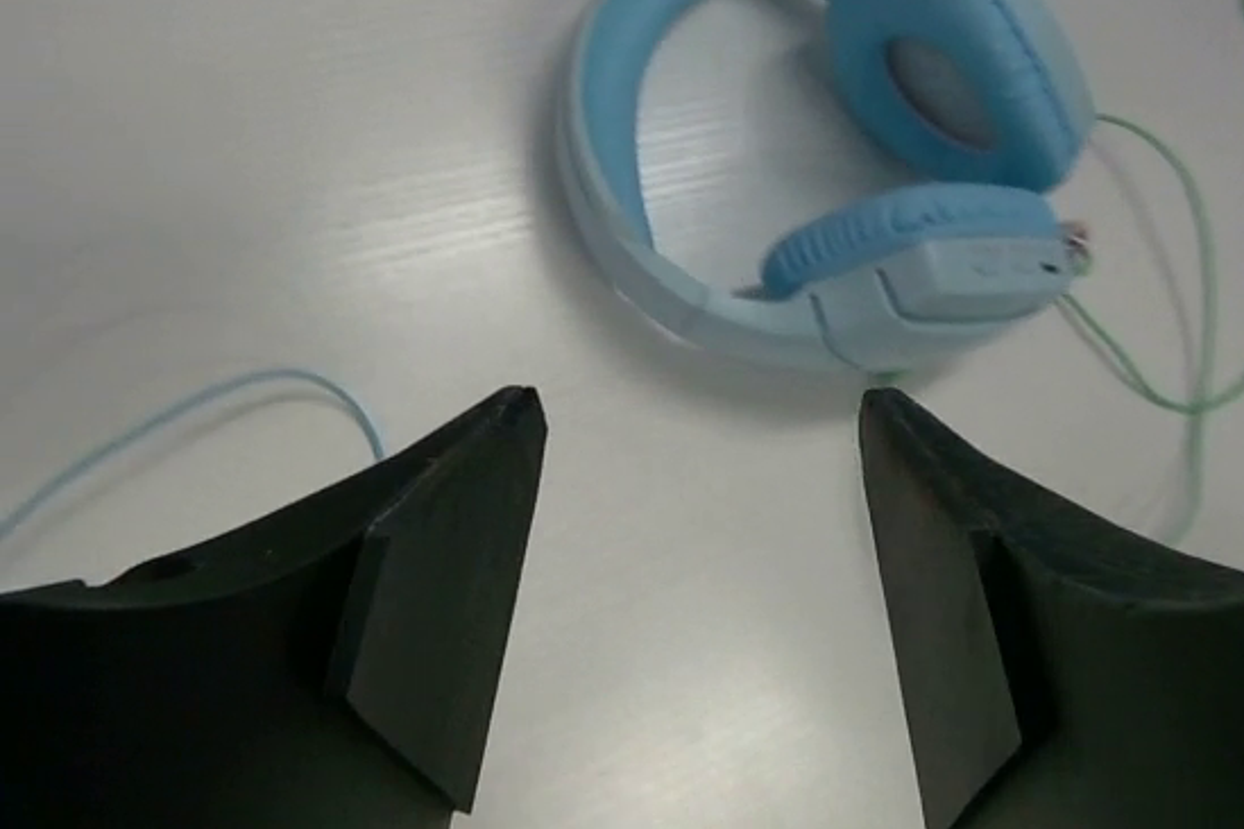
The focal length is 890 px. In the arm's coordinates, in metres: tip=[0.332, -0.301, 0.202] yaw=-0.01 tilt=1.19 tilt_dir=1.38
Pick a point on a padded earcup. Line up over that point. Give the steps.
Padded earcup: pixel (873, 227)
Going straight down, the gripper lands at: (503, 477)
Gap right in the image ~ 0.100 m
Gap up in the image ~ 0.077 m
Image right, in the arm's axes = (cos(yaw), sin(yaw)) = (cos(-0.01), sin(-0.01)) = (1.000, -0.010)
Image up, in the arm's axes = (-sin(yaw), cos(yaw)) = (0.010, 1.000)
Move = gap right * image right + gap up * image up = 0.100 * (1.000, -0.010) + 0.077 * (0.010, 1.000) = (0.101, 0.076) m
Target = tip + move = (0.332, -0.301) + (0.101, 0.076) = (0.433, -0.225) m
Length of the move = sqrt(0.101**2 + 0.076**2) = 0.126 m
Already lined up (within 0.02 m)? 0.126 >= 0.02, so no
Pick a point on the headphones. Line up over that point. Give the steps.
Headphones: pixel (955, 66)
Going straight down, the gripper lands at: (503, 477)
Gap right in the image ~ 0.146 m
Gap up in the image ~ 0.152 m
Image right, in the arm's axes = (cos(yaw), sin(yaw)) = (cos(-0.01), sin(-0.01)) = (1.000, -0.010)
Image up, in the arm's axes = (-sin(yaw), cos(yaw)) = (0.010, 1.000)
Move = gap right * image right + gap up * image up = 0.146 * (1.000, -0.010) + 0.152 * (0.010, 1.000) = (0.148, 0.151) m
Target = tip + move = (0.332, -0.301) + (0.148, 0.151) = (0.480, -0.150) m
Length of the move = sqrt(0.148**2 + 0.151**2) = 0.211 m
Already lined up (within 0.02 m)? 0.211 >= 0.02, so no
